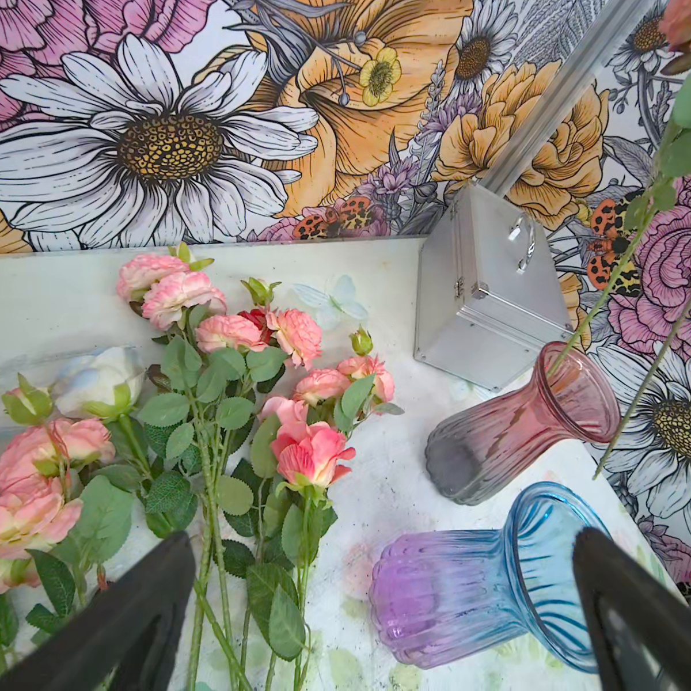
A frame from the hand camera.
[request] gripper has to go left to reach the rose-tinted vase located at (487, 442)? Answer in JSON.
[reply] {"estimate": false}
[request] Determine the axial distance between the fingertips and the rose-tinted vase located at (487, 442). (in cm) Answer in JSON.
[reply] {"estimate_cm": 27.0}
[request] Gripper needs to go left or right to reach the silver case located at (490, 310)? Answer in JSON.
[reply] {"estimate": "right"}
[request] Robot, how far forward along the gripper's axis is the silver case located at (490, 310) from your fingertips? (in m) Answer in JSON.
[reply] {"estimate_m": 0.400}
